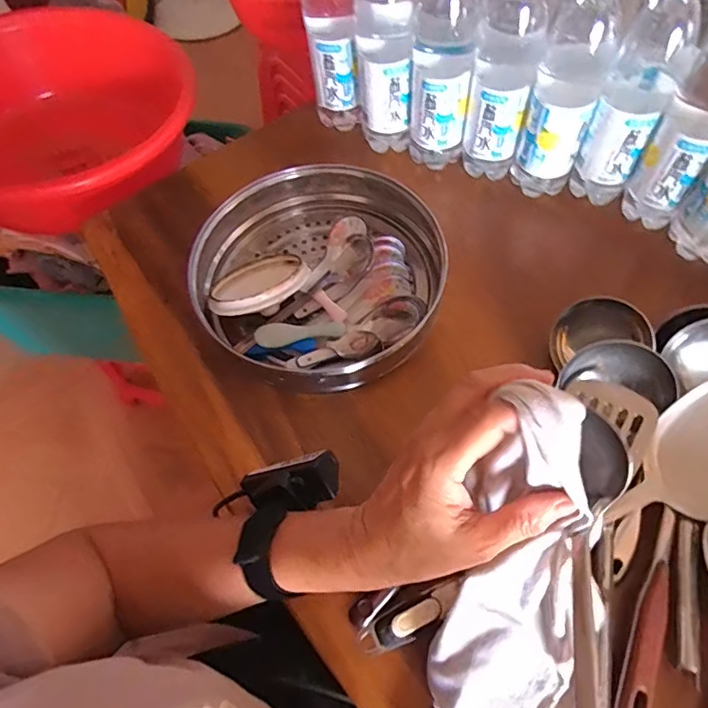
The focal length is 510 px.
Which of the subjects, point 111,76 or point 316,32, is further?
point 111,76

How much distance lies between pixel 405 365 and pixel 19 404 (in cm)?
129.8

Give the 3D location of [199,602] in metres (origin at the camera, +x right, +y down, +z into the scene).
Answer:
(-0.102, 0.165, 0.352)

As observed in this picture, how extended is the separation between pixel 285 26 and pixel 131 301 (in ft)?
1.69

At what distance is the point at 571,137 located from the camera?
51.2 centimetres

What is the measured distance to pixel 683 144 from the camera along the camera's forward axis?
46.0 cm

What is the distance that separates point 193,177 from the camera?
63.2 cm

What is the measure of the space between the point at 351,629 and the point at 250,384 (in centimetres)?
22.4

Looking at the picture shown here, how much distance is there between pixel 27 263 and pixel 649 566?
0.92m

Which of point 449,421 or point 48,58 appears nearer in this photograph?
point 449,421

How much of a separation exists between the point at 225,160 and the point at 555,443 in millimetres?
566

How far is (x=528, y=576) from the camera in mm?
317

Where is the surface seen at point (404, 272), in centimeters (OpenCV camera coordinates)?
(5.3, -8.5, 51.9)

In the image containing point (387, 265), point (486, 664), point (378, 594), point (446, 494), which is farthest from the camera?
point (387, 265)

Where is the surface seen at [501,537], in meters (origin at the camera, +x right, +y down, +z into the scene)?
(0.081, 0.099, 0.276)

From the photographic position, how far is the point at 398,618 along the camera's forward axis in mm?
386

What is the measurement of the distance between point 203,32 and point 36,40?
1.74 metres

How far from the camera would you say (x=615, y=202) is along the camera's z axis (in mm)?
573

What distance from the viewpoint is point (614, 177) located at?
1.759ft

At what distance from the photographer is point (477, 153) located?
0.57 m

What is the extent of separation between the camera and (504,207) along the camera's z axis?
612 mm

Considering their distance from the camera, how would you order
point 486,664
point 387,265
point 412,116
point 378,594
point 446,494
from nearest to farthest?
point 446,494 < point 486,664 < point 378,594 < point 387,265 < point 412,116
